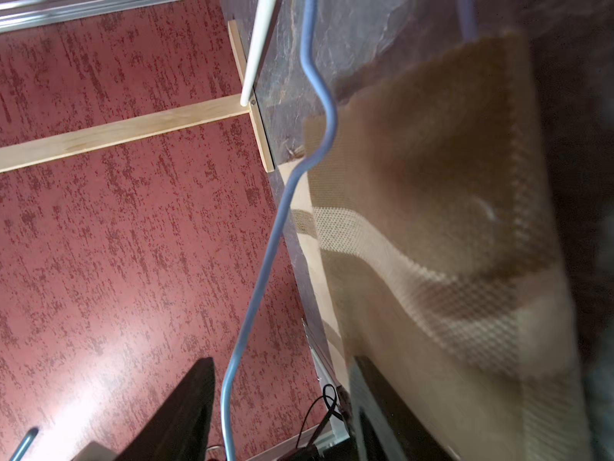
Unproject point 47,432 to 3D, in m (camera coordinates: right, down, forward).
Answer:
(-0.555, 0.403, 0.497)

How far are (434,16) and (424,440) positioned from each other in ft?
0.432

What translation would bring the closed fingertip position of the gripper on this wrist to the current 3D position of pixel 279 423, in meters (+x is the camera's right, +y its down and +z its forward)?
(-0.065, 0.417, 0.577)

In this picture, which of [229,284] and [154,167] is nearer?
[154,167]

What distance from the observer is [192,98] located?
0.526 m

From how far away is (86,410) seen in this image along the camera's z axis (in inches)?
20.33

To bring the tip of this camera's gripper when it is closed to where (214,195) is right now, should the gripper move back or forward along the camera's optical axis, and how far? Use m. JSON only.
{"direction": "forward", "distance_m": 0.461}

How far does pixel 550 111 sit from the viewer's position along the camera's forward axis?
0.083m

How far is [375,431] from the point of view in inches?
3.06

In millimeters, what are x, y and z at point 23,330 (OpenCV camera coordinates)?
(-571, 190, 461)

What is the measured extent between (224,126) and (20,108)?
1.236 ft

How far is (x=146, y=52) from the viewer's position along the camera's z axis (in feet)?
1.601

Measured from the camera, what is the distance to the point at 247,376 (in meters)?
0.629

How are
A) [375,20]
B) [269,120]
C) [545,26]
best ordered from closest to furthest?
[545,26]
[375,20]
[269,120]

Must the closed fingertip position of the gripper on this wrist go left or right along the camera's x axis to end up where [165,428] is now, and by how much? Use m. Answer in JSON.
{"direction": "left", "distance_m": 0.024}

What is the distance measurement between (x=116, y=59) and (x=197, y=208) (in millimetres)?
313

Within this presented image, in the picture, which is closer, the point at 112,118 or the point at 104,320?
the point at 112,118

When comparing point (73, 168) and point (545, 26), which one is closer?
point (545, 26)

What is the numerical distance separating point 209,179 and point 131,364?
42.0 cm

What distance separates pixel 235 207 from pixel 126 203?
223 mm

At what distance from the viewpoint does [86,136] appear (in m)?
0.352

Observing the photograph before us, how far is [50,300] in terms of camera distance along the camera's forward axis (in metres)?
0.471

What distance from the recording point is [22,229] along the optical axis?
442 mm

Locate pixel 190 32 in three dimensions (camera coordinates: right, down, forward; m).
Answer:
(-0.246, -0.387, 0.513)

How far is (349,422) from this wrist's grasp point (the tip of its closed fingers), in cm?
40.3

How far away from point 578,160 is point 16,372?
0.822 meters

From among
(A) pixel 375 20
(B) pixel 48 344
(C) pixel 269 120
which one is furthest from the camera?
(B) pixel 48 344
